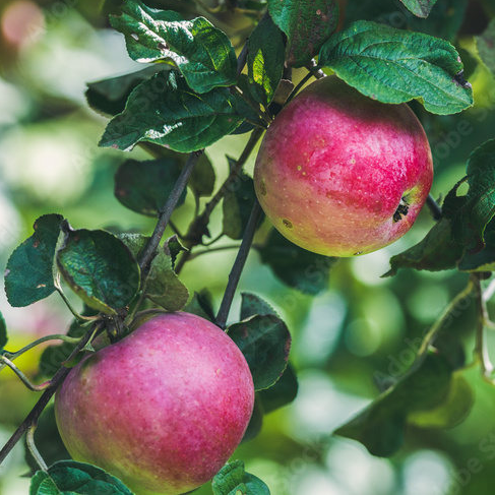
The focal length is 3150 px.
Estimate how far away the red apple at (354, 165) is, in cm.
111.4
